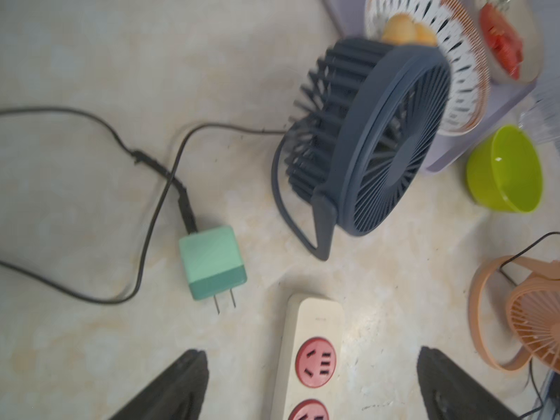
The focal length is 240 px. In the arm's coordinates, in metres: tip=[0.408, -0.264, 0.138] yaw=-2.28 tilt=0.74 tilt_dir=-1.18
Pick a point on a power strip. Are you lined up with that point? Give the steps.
Power strip: at (308, 384)
Where the gripper would land, going straight down: (250, 305)
Error right in the image ≈ 0.043 m
Error up in the image ≈ -0.056 m
Image right, in the arm's axes = (cos(yaw), sin(yaw)) = (cos(-2.28), sin(-2.28)) = (-0.651, -0.759)
Image up, in the arm's axes = (-sin(yaw), cos(yaw)) = (0.759, -0.651)
Move = error right · image right + error up · image up = 0.043 · (-0.651, -0.759) + (-0.056) · (0.759, -0.651) = (-0.070, 0.004) m
New position = tip + move = (0.408, -0.264) + (-0.070, 0.004) = (0.338, -0.260) m
Distance to move = √((-0.070)² + 0.004²) = 0.070 m
Lined up (within 0.02 m)? 0.070 ≥ 0.02, so no
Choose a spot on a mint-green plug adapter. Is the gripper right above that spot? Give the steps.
Mint-green plug adapter: at (210, 248)
Where the gripper would land, going straight down: (250, 305)
Error right in the image ≈ -0.036 m
Error up in the image ≈ 0.044 m
Image right, in the arm's axes = (cos(yaw), sin(yaw)) = (cos(-2.28), sin(-2.28)) = (-0.651, -0.759)
Image up, in the arm's axes = (-sin(yaw), cos(yaw)) = (0.759, -0.651)
Move = error right · image right + error up · image up = -0.036 · (-0.651, -0.759) + 0.044 · (0.759, -0.651) = (0.057, -0.001) m
New position = tip + move = (0.408, -0.264) + (0.057, -0.001) = (0.465, -0.265) m
Distance to move = √(0.057² + (-0.001)²) = 0.057 m
Lined up (within 0.02 m)? 0.057 ≥ 0.02, so no
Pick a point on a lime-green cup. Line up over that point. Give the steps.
Lime-green cup: at (504, 172)
Where the gripper would land, going straight down: (250, 305)
Error right in the image ≈ 0.352 m
Error up in the image ≈ 0.153 m
Image right, in the arm's axes = (cos(yaw), sin(yaw)) = (cos(-2.28), sin(-2.28)) = (-0.651, -0.759)
Image up, in the arm's axes = (-sin(yaw), cos(yaw)) = (0.759, -0.651)
Move = error right · image right + error up · image up = 0.352 · (-0.651, -0.759) + 0.153 · (0.759, -0.651) = (-0.113, -0.367) m
New position = tip + move = (0.408, -0.264) + (-0.113, -0.367) = (0.295, -0.631) m
Distance to move = √((-0.113)² + (-0.367)²) = 0.384 m
Lined up before moving (within 0.02 m)? 0.384 ≥ 0.02, so no
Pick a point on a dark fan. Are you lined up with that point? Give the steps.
Dark fan: at (361, 139)
Where the gripper would land, going straight down: (250, 305)
Error right in the image ≈ 0.033 m
Error up in the image ≈ 0.093 m
Image right, in the arm's axes = (cos(yaw), sin(yaw)) = (cos(-2.28), sin(-2.28)) = (-0.651, -0.759)
Image up, in the arm's axes = (-sin(yaw), cos(yaw)) = (0.759, -0.651)
Move = error right · image right + error up · image up = 0.033 · (-0.651, -0.759) + 0.093 · (0.759, -0.651) = (0.049, -0.086) m
New position = tip + move = (0.408, -0.264) + (0.049, -0.086) = (0.457, -0.350) m
Distance to move = √(0.049² + (-0.086)²) = 0.099 m
Lined up (within 0.02 m)? 0.099 ≥ 0.02, so no
